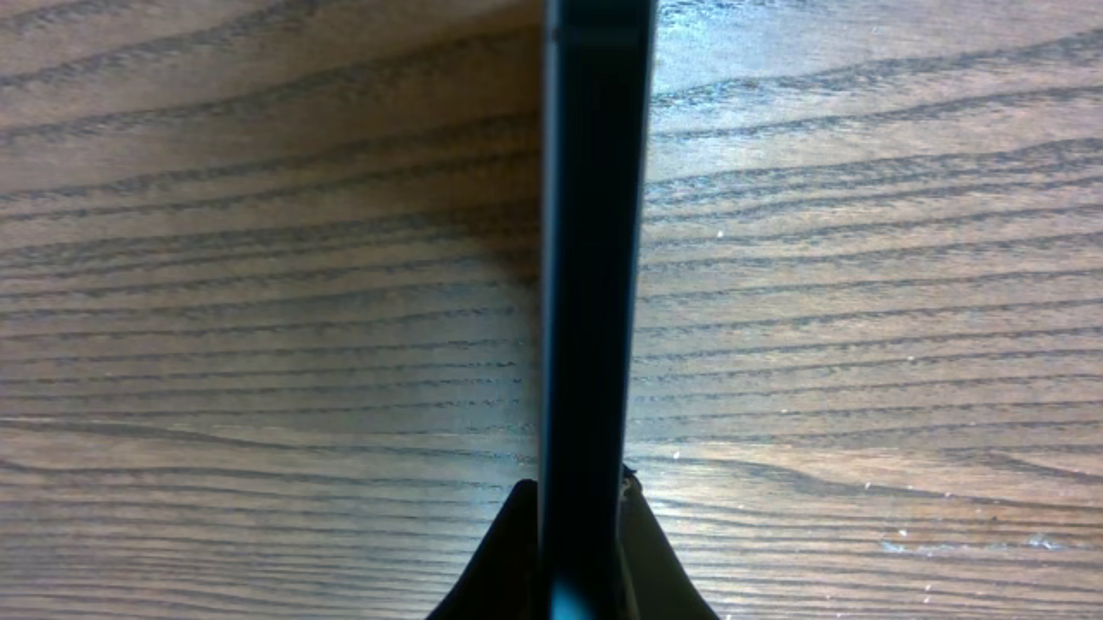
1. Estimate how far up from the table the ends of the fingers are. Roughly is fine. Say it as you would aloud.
Four centimetres.
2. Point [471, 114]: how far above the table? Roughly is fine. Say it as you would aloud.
Zero centimetres.
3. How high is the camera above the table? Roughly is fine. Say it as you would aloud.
Twelve centimetres.
